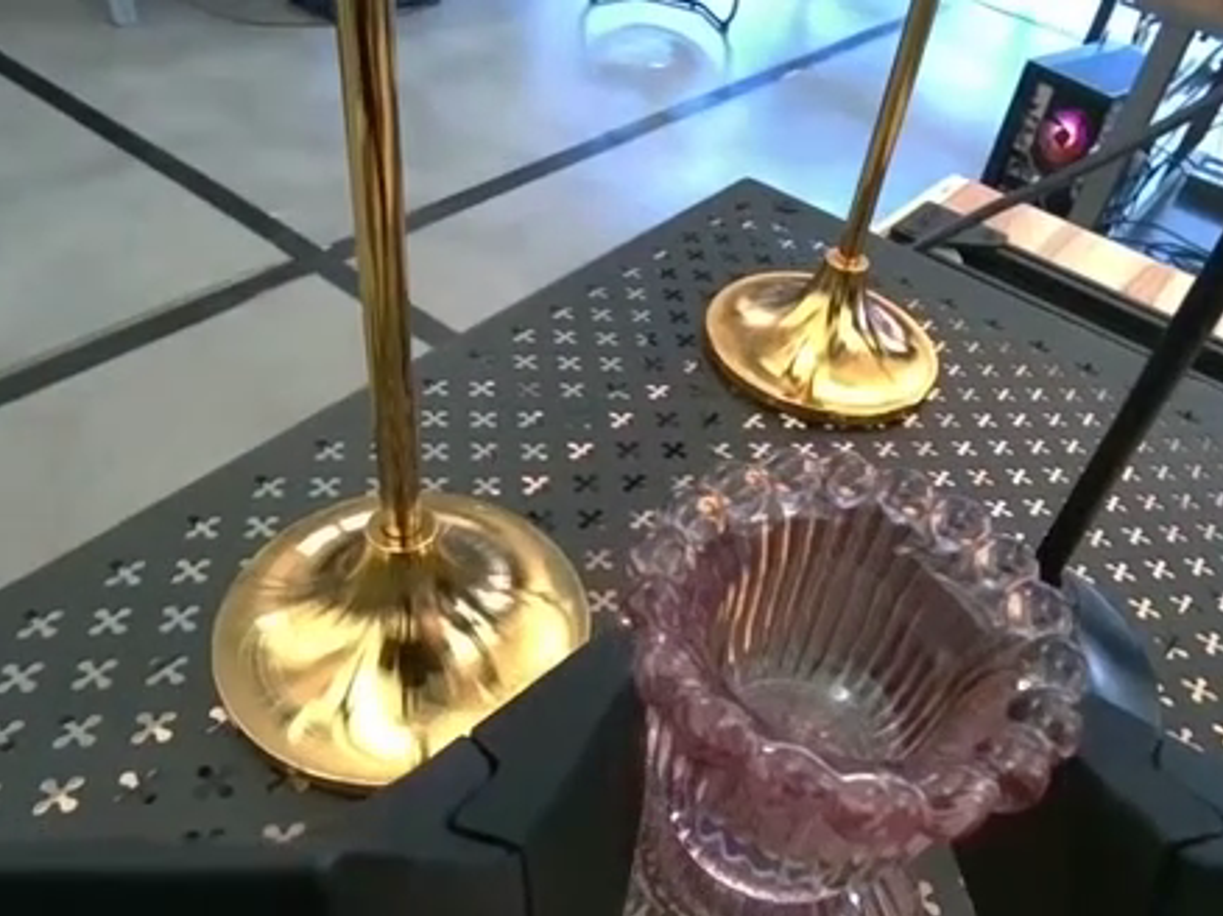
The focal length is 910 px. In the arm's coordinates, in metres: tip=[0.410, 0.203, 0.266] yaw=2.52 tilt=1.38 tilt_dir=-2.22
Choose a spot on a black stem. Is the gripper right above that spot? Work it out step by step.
Black stem: pixel (1204, 308)
Where the gripper would land: (790, 670)
Offset right in the image ≈ 0.054 m
Offset up in the image ≈ 0.038 m
Image right, in the arm's axes = (cos(yaw), sin(yaw)) = (cos(2.52), sin(2.52)) = (-0.813, 0.582)
Image up, in the arm's axes = (-sin(yaw), cos(yaw)) = (-0.582, -0.813)
Move = offset right × image right + offset up × image up = 0.054 × (-0.813, 0.582) + 0.038 × (-0.582, -0.813) = (-0.066, 0.001) m
Target = tip + move = (0.410, 0.203) + (-0.066, 0.001) = (0.344, 0.204) m
Length of the move = √((-0.066)² + 0.001²) = 0.066 m
Lined up (within 0.02 m)? 0.066 ≥ 0.02, so no
